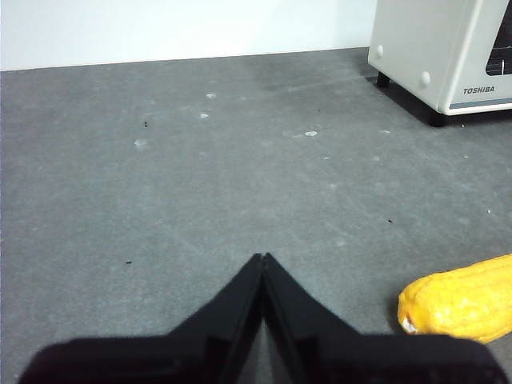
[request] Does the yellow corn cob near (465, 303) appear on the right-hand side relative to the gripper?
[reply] Yes.
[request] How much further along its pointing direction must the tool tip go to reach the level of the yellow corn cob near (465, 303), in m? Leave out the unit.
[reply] 0.060
